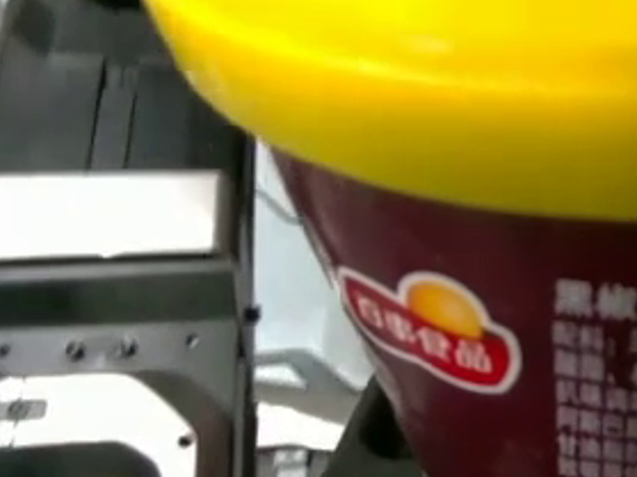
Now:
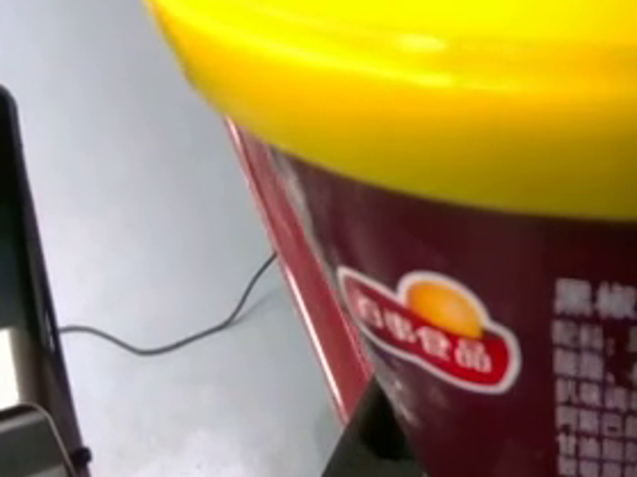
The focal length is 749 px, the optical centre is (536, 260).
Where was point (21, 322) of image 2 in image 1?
[230, 168]
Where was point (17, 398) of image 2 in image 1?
[211, 243]
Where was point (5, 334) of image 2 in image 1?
[214, 176]
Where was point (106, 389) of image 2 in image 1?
hidden
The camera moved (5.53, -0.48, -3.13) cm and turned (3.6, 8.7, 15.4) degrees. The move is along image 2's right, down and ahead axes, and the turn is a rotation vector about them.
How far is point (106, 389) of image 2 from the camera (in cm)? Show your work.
Match in image 1: hidden, so can't triangulate
Depth ≈ 126.4 cm
